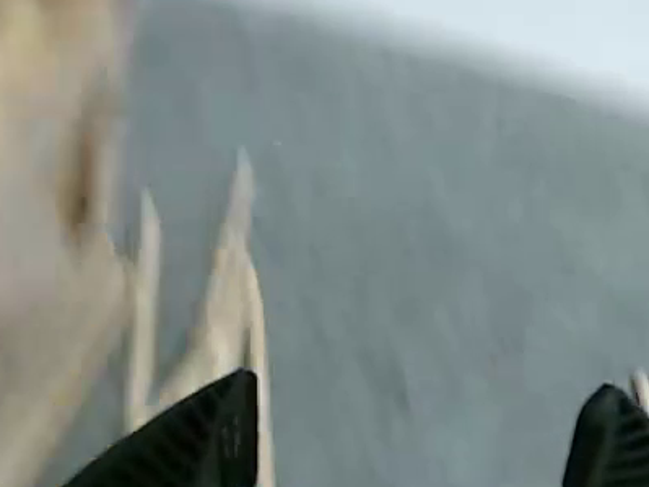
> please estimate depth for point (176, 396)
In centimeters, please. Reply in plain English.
The camera is 28 centimetres from point (176, 396).
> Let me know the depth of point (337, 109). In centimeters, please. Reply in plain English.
The depth is 38 centimetres.
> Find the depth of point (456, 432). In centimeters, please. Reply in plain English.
30 centimetres or so.
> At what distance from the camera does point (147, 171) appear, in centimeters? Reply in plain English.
The depth is 33 centimetres.
